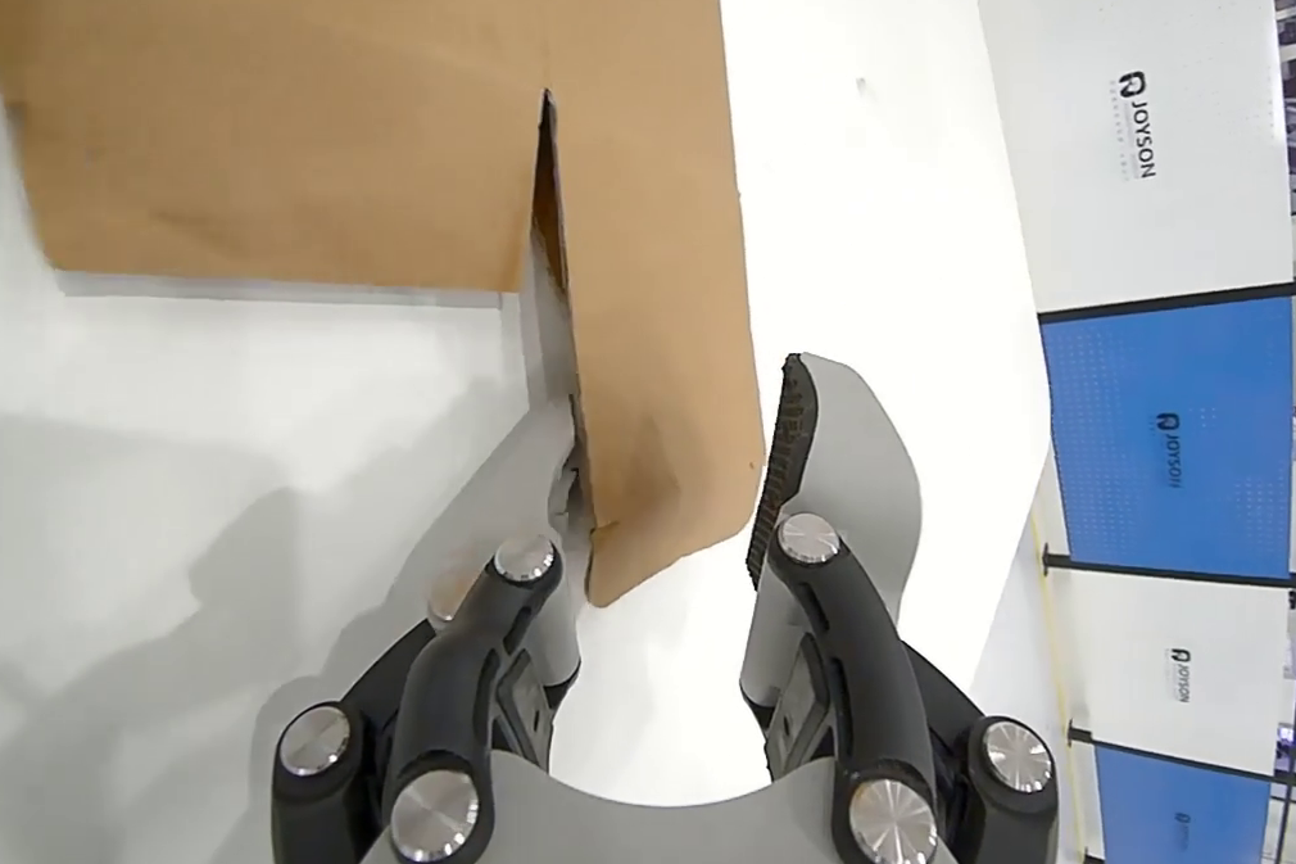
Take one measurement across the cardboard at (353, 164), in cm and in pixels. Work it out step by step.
Real span ≈ 14.4 cm
Edges: (30, 196), (729, 127)
Apparent span = √((729 − 30)² + (196 − 127)²) = 702 px
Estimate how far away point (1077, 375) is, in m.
2.832
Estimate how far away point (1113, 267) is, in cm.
248.9
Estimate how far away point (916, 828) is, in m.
0.057
